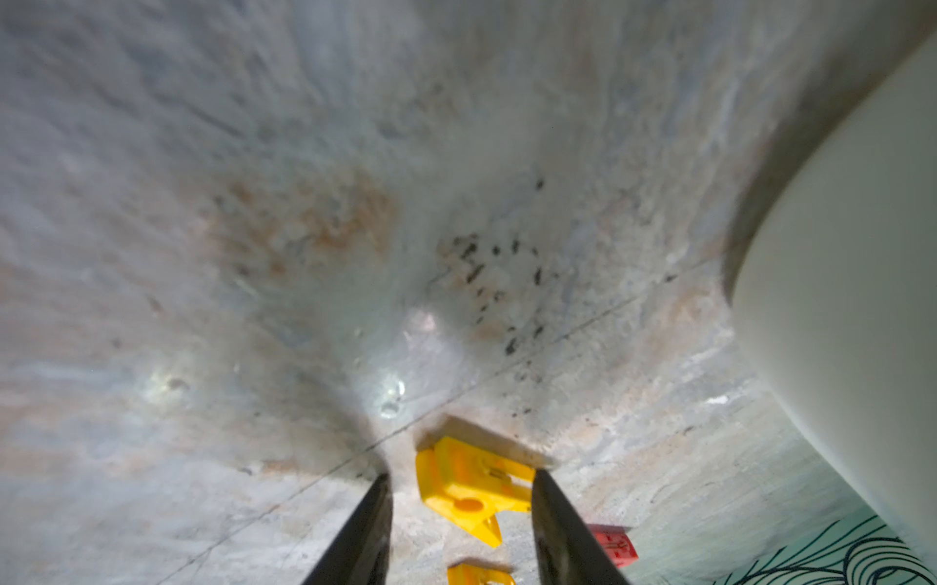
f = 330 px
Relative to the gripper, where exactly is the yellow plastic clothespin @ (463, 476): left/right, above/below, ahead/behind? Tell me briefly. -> Should be 0.0 inches right, 0.5 inches up and 0.2 inches back.
